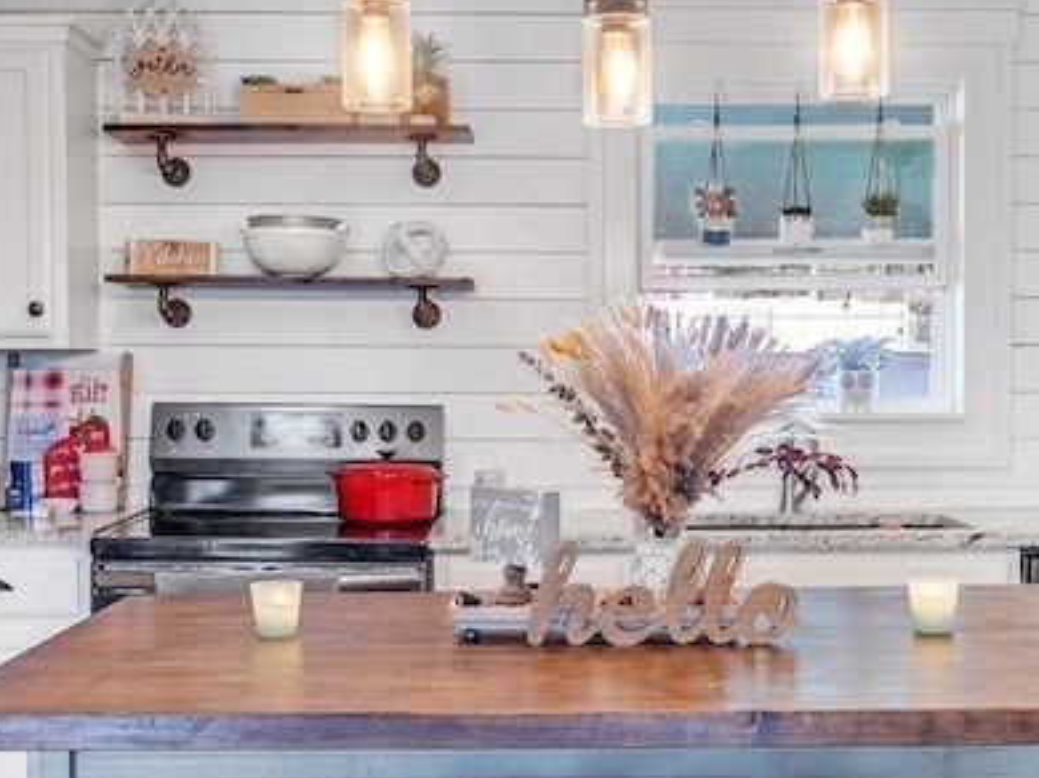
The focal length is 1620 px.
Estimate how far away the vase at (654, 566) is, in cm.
252.1
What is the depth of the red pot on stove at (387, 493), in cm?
422.3
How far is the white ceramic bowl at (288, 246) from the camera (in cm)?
446.1
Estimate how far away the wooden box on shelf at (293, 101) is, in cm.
442.6
